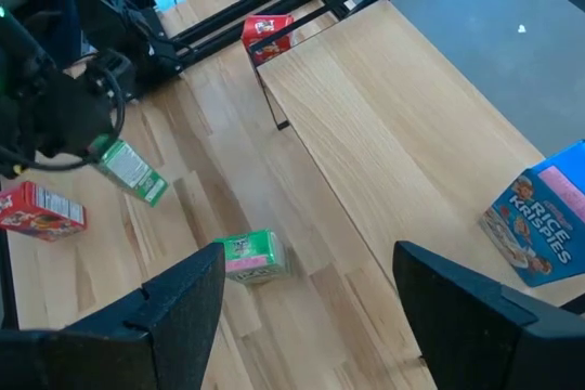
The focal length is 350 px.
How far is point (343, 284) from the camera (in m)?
0.484
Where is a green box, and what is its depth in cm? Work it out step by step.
Location: (122, 166)
Endpoints: (121, 187), (145, 161)
Apparent span = sqrt((145 - 121)^2 + (187 - 161)^2) = 35 px
Actual span ≈ 4.7 cm
Depth = focal length * actual span / apparent span = 350 * 4.7 / 35 = 47.0 cm
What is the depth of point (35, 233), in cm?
56.3
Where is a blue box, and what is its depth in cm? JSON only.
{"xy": [550, 221], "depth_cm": 23.0}
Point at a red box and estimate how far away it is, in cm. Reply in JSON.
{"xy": [28, 210], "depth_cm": 50.6}
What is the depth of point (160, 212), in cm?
58.3
